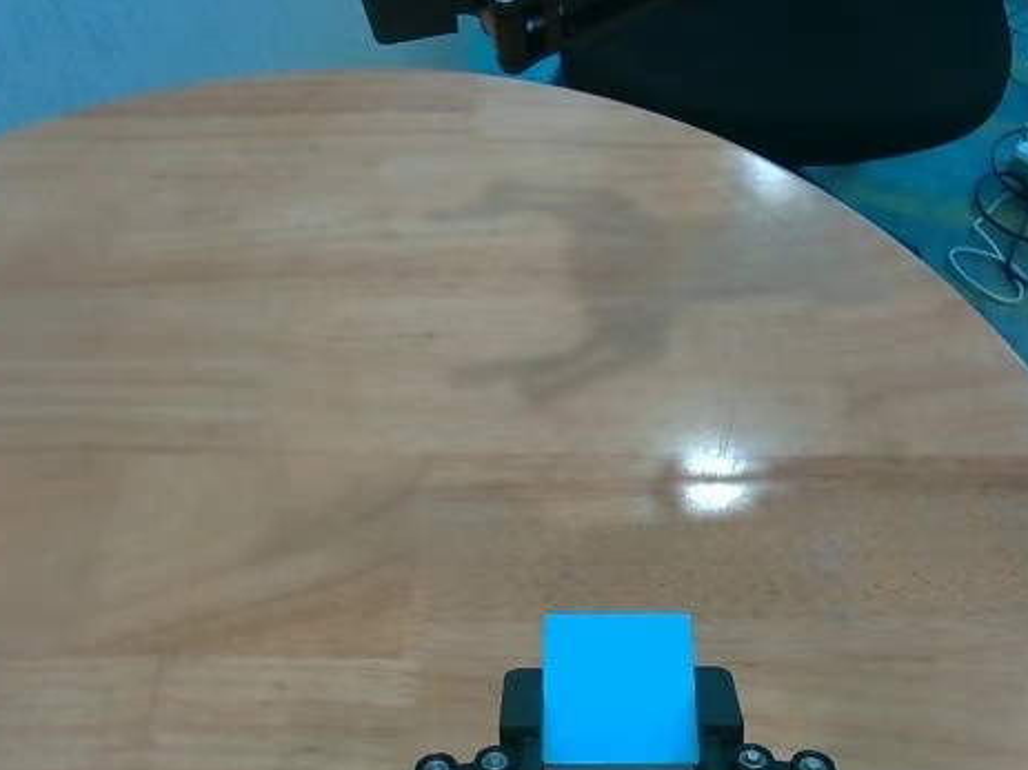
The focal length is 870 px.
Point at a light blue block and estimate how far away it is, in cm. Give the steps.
Pixel: (622, 708)
Opposite edges: (620, 613), (620, 764)
Apparent size = 764 - 613 = 151 px
True size ≈ 3.0 cm
Depth = focal length * true size / apparent size = 870 * 3.0 / 151 = 17.3 cm
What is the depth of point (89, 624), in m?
0.275
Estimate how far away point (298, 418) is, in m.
0.318
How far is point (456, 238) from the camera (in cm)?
36.8
